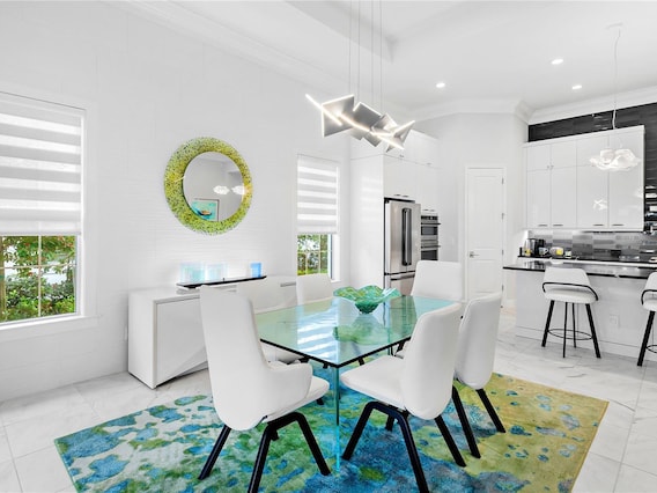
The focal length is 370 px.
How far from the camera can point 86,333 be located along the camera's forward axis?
3.13 m

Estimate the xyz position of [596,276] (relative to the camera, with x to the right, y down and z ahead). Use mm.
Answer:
(2772, 305, 3836)

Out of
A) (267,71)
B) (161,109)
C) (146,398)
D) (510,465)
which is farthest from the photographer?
(267,71)

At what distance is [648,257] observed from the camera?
5348 mm

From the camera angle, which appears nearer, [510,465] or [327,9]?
[510,465]

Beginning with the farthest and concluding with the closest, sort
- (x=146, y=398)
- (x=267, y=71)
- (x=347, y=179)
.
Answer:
(x=347, y=179), (x=267, y=71), (x=146, y=398)

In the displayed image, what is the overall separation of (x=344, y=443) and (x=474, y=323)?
1.05 meters

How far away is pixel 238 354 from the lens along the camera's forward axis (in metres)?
1.61

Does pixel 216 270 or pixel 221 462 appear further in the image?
pixel 216 270

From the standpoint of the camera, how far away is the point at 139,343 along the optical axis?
124 inches

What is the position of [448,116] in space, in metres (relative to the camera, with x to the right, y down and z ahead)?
(1.94, -2.11, 6.03)

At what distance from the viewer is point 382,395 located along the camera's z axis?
1870 mm

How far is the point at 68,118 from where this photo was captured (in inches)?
120

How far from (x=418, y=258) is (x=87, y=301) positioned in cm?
405

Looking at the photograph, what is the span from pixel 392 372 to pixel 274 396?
30.3 inches

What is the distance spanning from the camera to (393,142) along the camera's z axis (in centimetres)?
272

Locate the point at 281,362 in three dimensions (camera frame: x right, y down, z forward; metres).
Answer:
(-0.31, 0.77, 2.47)

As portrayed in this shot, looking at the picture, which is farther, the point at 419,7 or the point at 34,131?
the point at 419,7

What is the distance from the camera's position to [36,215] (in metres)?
2.91

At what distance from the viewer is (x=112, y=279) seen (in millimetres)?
3248

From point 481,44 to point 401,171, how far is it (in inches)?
69.8

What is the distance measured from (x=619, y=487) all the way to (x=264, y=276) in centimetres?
326

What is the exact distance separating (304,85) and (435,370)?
4164mm
